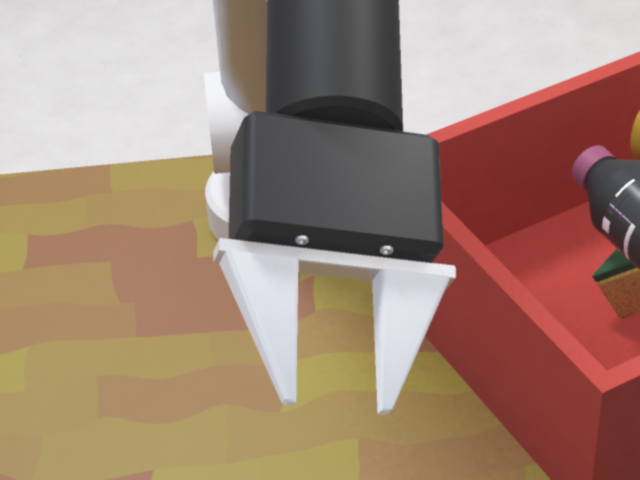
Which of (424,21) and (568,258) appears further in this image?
(424,21)

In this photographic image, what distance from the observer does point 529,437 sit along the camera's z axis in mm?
1033

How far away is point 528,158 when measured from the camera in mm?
1158

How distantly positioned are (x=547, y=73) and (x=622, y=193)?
1.436 m

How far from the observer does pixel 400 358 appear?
605 mm

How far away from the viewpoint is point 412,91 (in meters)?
2.419

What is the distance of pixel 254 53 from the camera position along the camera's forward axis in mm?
1088

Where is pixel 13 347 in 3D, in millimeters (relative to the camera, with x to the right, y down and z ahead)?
(-220, 77, 1135)

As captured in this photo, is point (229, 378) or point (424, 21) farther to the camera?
point (424, 21)

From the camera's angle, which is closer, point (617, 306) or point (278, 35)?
point (278, 35)

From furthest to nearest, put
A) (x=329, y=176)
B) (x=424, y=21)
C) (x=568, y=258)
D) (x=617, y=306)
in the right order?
(x=424, y=21)
(x=568, y=258)
(x=617, y=306)
(x=329, y=176)

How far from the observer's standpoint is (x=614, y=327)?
3.685 ft

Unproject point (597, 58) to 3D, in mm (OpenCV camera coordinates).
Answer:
(432, -283, 2465)

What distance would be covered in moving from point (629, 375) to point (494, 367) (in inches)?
5.13

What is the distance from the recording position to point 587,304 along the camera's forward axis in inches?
44.94

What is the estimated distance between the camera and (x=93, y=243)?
3.988 ft

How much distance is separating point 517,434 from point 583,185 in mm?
176

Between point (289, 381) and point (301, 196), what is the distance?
0.239 feet

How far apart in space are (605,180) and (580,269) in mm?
140

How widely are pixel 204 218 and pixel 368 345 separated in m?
0.189

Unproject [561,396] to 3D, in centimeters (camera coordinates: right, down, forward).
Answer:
(14.8, 9.6, 97.0)

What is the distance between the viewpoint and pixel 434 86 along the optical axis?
7.962 feet

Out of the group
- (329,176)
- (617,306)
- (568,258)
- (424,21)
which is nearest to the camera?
(329,176)
